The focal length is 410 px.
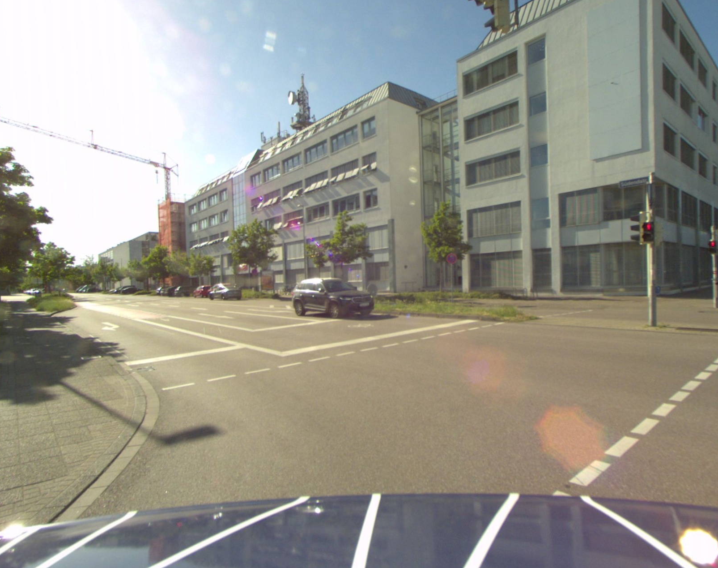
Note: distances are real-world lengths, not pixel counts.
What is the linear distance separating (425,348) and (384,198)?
30.9 meters

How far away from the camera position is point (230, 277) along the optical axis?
7054cm

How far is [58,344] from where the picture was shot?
1281 cm

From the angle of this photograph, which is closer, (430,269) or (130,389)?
(130,389)

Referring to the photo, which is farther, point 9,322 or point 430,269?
point 430,269

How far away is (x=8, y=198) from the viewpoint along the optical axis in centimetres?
1736

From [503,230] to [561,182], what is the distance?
5053mm

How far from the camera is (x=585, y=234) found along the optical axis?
25.1 meters

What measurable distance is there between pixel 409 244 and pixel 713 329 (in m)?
29.7

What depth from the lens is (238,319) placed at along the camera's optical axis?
19.9 m

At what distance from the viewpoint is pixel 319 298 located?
1768cm

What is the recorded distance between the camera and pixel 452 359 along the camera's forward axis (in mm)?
8568

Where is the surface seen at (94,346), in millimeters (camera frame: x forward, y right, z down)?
(13143, -8252, 1963)

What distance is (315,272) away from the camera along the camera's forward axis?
49.6 meters

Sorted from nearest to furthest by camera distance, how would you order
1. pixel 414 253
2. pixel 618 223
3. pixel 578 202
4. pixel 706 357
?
pixel 706 357
pixel 618 223
pixel 578 202
pixel 414 253

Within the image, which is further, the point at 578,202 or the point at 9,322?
the point at 578,202

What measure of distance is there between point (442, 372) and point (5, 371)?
906 cm

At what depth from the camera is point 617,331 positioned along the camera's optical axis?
35.7 ft

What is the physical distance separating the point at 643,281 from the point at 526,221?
8.06 m

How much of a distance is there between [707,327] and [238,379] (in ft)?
42.8

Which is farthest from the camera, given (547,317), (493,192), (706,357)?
(493,192)

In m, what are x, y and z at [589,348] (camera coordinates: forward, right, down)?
(8.94, 5.24, 1.46)

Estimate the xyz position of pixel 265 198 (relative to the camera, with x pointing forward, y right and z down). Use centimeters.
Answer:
(5836, -1297, -1199)
